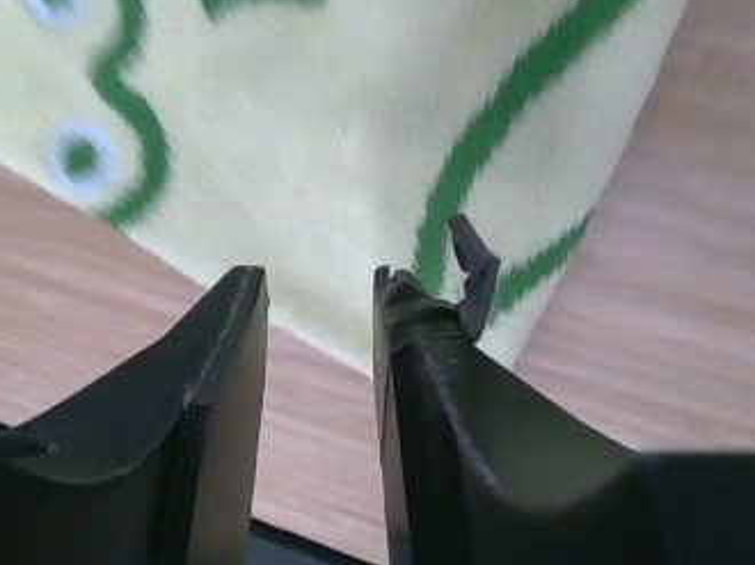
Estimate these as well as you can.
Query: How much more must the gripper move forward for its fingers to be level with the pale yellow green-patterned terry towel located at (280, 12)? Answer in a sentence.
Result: The remaining forward travel before the fingers are even with the pale yellow green-patterned terry towel located at (280, 12) is 7.5 cm.
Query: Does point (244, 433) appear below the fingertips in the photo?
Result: Yep.
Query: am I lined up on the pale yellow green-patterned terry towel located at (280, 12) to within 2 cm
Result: yep
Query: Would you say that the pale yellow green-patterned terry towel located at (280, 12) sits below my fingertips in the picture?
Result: Nope.
